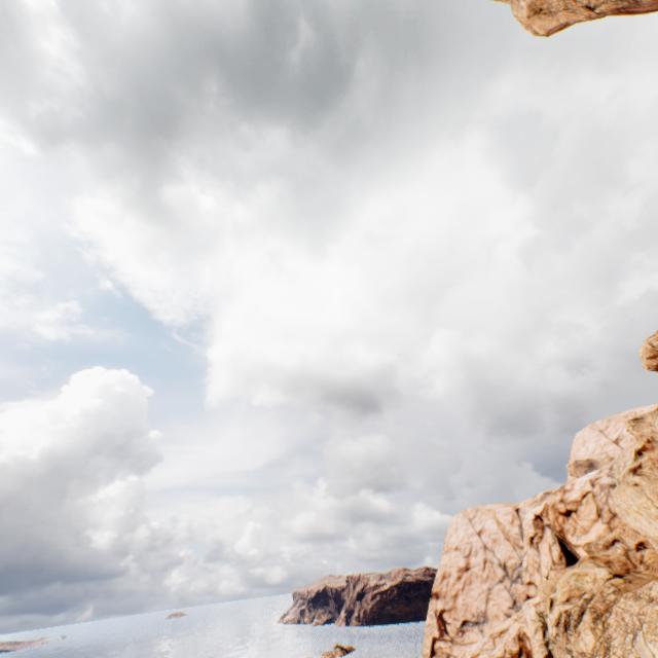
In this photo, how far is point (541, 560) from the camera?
57844mm

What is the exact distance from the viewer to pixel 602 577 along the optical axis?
1507 inches

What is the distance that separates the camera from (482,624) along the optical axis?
7012cm

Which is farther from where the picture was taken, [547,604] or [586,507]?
[586,507]

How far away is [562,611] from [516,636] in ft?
60.6

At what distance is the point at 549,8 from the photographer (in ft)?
48.8

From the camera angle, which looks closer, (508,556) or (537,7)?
(537,7)

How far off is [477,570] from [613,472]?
143ft

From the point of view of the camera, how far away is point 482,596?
73.2 meters

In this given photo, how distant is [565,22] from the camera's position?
14727 millimetres

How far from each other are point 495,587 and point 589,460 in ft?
115

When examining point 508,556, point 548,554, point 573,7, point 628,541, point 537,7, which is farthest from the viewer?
point 508,556

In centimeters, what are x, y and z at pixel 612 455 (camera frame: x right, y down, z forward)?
(6021, 2699, 6994)

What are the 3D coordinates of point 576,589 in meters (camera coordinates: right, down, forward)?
(29.12, 30.70, 38.75)

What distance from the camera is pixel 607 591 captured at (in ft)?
120

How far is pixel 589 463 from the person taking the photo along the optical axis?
2795 inches

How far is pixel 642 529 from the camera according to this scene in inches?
1398

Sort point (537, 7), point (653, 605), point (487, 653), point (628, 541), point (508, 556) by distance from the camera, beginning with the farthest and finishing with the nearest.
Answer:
point (508, 556) → point (487, 653) → point (628, 541) → point (653, 605) → point (537, 7)

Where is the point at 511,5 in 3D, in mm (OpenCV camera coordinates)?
(9282, -16447, 16734)

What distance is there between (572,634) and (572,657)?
192cm

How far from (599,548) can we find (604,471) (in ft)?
49.6

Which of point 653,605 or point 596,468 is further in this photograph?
point 596,468

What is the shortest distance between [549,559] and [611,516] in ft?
47.0
